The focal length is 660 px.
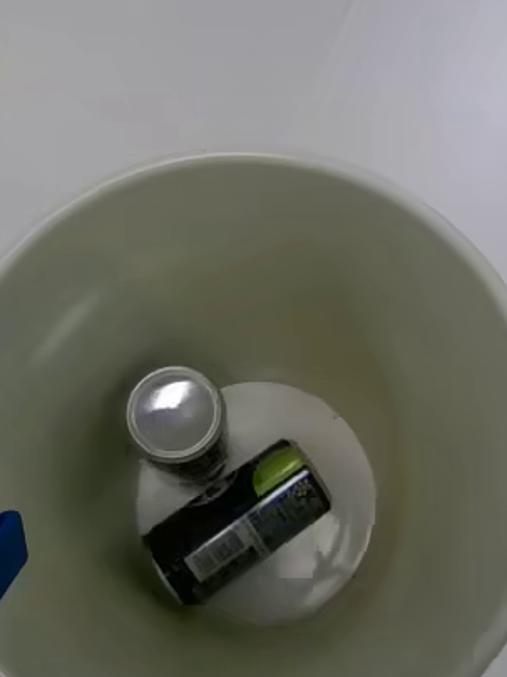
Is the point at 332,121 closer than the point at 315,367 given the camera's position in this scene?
No

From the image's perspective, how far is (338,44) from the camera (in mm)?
549

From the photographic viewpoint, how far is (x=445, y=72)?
536mm

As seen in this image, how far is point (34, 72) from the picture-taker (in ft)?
1.792

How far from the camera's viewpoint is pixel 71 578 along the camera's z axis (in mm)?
277

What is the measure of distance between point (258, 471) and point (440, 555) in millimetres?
138

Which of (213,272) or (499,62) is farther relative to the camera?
(499,62)

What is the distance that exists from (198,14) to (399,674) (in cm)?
52.9

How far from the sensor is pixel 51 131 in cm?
52.6

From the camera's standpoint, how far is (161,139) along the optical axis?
0.521m

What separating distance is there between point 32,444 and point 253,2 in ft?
1.482

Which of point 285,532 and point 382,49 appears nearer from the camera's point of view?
point 285,532

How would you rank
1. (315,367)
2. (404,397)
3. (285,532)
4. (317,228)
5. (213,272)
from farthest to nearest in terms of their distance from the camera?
(315,367)
(285,532)
(404,397)
(213,272)
(317,228)

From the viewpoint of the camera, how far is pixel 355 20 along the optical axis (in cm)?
55.7

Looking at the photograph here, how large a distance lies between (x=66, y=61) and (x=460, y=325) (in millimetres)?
444

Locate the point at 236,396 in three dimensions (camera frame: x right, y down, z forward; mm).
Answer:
(-11, 39, 445)

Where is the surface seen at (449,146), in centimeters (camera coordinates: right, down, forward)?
(15.5, -15.1, 51.1)

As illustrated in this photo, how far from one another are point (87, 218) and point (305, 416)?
0.775ft

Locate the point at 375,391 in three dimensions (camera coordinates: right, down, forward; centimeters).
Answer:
(6.8, 2.9, 36.2)

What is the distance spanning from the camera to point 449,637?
213mm

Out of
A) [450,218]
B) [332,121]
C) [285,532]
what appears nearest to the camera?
[285,532]

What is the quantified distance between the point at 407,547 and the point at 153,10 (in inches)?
19.01

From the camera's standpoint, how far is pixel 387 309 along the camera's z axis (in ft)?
0.947
